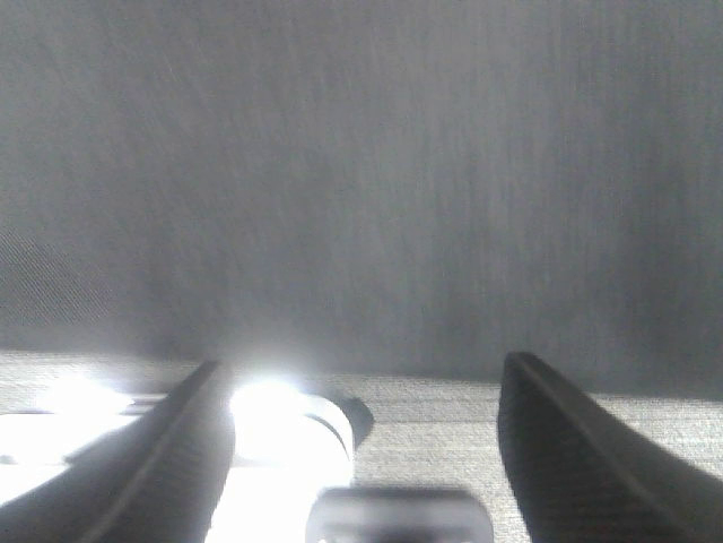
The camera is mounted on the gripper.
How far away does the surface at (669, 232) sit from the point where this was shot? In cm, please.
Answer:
Approx. 32.1 centimeters
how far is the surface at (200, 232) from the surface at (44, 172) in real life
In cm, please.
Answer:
Approx. 10.5 centimeters
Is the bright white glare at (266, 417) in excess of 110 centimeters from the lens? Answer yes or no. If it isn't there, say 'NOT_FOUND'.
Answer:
No
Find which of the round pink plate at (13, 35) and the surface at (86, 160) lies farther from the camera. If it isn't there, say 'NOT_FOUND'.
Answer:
NOT_FOUND
